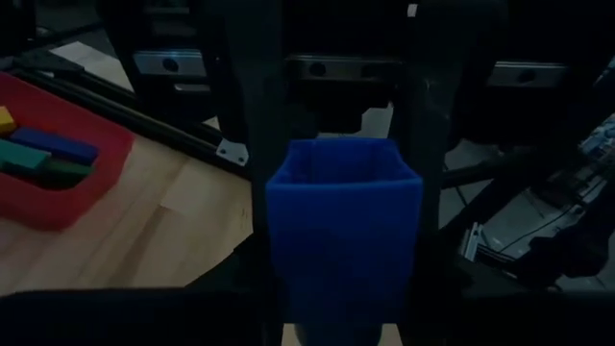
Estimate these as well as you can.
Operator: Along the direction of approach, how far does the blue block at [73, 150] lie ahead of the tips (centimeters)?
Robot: Around 24.4 cm to go.
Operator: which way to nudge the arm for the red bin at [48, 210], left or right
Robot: Left, as far as I can tell.
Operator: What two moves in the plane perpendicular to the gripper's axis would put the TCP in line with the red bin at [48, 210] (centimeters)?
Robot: It's 26.1 cm left and 7.6 cm down in the gripper's frame.
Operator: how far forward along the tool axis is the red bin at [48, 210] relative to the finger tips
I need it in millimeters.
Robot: That'd be 168 mm.
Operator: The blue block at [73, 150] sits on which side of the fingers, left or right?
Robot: I'm going with left.
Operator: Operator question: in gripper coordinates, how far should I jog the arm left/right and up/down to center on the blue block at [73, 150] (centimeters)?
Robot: It's 28.2 cm left and 3.8 cm down.
